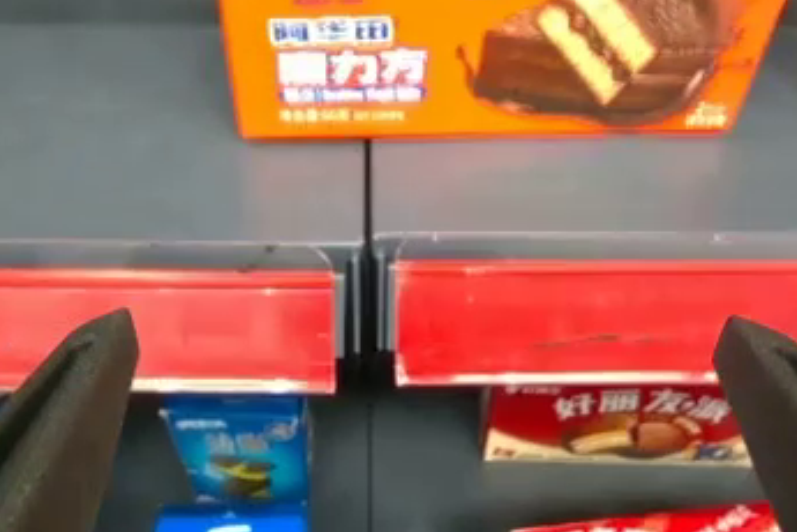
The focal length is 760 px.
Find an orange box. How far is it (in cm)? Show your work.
Pixel: (393, 38)
Edges: (227, 41), (765, 41)
Span in pixels = 765 - 227 = 538 px
Real span ≈ 17.7 cm
Depth = focal length * real span / span in pixels = 760 * 17.7 / 538 = 25.0 cm
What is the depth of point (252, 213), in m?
0.251
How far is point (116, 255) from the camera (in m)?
0.241
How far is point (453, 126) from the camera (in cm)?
27.3
